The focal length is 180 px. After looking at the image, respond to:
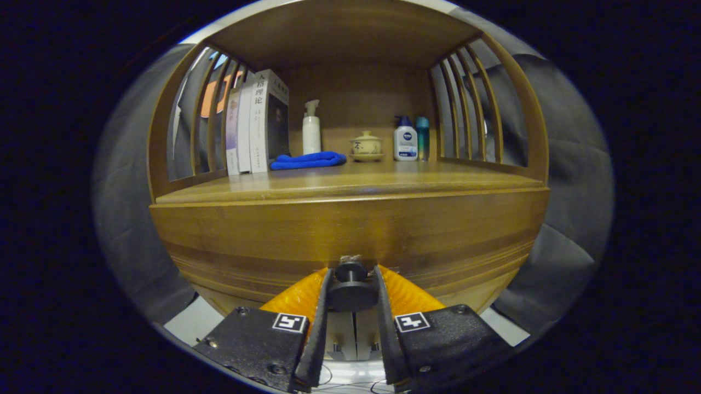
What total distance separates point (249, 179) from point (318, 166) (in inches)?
5.60

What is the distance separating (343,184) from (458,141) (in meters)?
0.364

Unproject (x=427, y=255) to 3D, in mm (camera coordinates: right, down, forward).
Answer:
(61, 55, 135)

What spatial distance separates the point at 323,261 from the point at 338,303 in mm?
43

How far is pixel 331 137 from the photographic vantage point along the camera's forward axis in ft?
1.438

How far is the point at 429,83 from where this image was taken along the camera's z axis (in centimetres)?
38.8

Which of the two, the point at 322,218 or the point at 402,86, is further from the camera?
the point at 402,86

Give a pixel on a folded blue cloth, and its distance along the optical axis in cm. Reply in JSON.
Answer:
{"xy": [308, 161], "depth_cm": 32.0}

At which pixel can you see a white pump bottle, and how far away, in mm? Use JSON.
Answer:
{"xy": [310, 128], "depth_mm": 387}

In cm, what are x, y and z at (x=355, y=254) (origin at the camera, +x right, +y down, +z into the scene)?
(0.0, 4.9, 13.1)

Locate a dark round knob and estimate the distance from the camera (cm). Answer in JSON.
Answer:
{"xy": [352, 284], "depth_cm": 9.9}

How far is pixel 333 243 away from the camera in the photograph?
127 millimetres

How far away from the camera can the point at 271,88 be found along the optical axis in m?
0.272

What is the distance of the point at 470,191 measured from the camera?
121 mm

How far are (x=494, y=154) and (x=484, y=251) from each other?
0.724 ft

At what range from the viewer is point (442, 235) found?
0.129 meters

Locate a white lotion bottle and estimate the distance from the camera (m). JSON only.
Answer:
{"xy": [404, 139], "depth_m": 0.408}

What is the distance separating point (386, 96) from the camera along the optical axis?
1.339 ft

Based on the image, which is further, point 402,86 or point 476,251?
point 402,86

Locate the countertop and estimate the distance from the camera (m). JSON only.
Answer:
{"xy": [351, 183], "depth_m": 0.132}

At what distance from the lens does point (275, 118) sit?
324 millimetres

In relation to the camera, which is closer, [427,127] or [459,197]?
[459,197]

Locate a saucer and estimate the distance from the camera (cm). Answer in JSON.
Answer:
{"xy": [367, 157], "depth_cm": 38.5}
